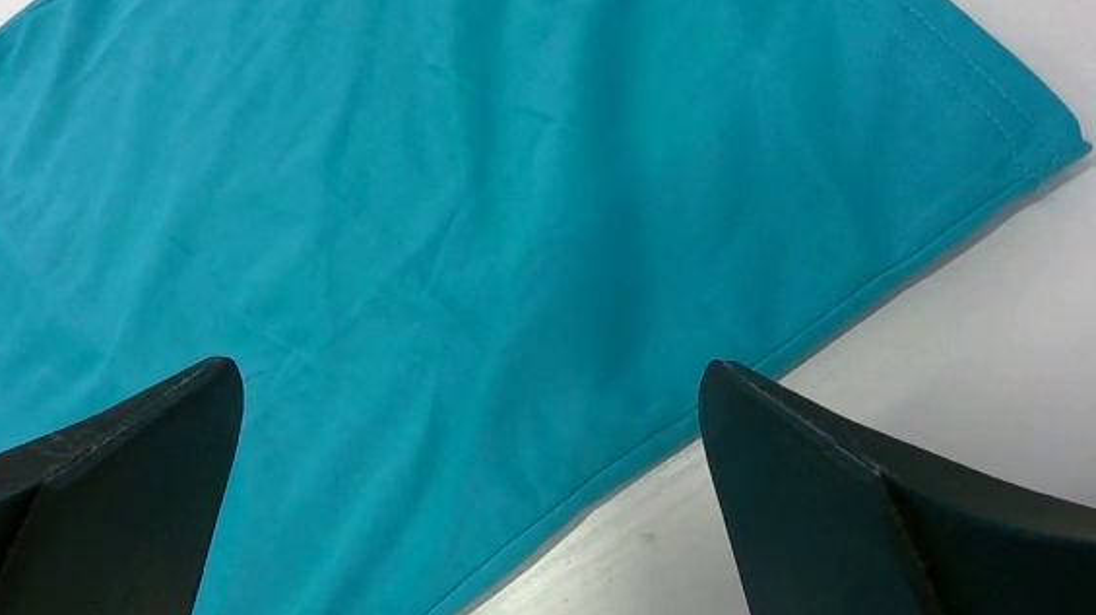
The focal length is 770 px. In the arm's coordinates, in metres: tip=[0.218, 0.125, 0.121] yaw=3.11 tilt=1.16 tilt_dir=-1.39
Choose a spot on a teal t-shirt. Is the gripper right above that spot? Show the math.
Teal t-shirt: pixel (472, 125)
Where the gripper would land: (618, 410)
Offset right in the image ≈ -0.055 m
Offset up in the image ≈ 0.114 m
Image right, in the arm's axes = (cos(yaw), sin(yaw)) = (cos(3.11), sin(3.11)) = (-1.000, 0.032)
Image up, in the arm's axes = (-sin(yaw), cos(yaw)) = (-0.032, -1.000)
Move = offset right · image right + offset up · image up = -0.055 · (-1.000, 0.032) + 0.114 · (-0.032, -1.000) = (0.051, -0.116) m
Target = tip + move = (0.218, 0.125) + (0.051, -0.116) = (0.269, 0.009) m
Distance to move = √(0.051² + (-0.116)²) = 0.127 m
Lined up (within 0.02 m)? 0.127 ≥ 0.02, so no
